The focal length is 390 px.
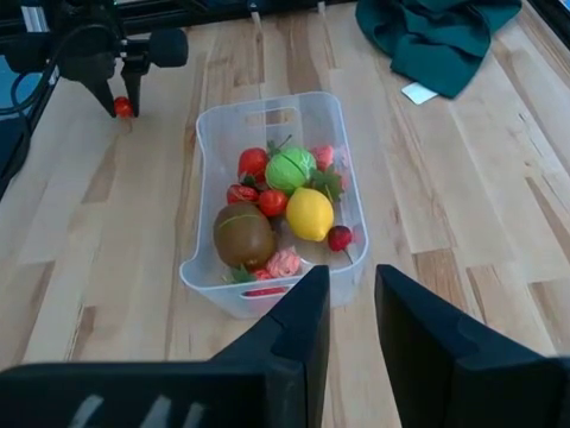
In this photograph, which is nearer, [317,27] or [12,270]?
[12,270]

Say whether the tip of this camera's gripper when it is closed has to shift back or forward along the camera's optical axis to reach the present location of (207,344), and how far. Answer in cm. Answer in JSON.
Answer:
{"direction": "forward", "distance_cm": 22.7}

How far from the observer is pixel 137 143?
500mm

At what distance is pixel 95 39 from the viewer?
0.402 meters

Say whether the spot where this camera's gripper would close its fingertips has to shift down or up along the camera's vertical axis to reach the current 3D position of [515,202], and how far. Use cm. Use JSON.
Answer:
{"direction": "up", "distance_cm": 3.1}

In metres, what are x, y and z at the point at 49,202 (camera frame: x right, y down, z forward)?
(-0.269, -0.013, 0.461)

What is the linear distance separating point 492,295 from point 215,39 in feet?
1.790

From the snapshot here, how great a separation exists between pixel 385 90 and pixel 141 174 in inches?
12.62

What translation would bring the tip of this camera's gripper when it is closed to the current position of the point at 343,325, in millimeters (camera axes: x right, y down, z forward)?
(31, 76, 218)

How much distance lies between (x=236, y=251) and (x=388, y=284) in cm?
25.4

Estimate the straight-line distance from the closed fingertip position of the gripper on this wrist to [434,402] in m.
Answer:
0.047

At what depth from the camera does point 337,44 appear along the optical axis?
56.9 cm

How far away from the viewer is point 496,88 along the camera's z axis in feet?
1.531

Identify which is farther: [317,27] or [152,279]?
[317,27]

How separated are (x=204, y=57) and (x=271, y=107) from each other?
24.1cm

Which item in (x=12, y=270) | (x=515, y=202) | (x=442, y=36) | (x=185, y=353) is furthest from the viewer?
(x=442, y=36)

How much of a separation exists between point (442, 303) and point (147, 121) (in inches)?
20.24

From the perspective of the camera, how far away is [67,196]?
0.463 metres

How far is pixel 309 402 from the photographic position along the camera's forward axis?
0.061 meters

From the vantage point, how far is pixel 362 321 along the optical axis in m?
0.324

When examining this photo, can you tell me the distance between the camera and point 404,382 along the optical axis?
0.078 m

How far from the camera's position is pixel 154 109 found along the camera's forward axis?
53.7cm

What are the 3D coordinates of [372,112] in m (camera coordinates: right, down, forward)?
(0.109, -0.126, 0.471)

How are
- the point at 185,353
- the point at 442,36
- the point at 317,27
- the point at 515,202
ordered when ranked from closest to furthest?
the point at 185,353 < the point at 515,202 < the point at 442,36 < the point at 317,27

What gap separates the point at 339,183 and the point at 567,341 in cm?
23.7

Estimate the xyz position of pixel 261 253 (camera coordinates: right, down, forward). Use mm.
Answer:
(-19, 35, 337)

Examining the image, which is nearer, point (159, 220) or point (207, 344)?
point (207, 344)
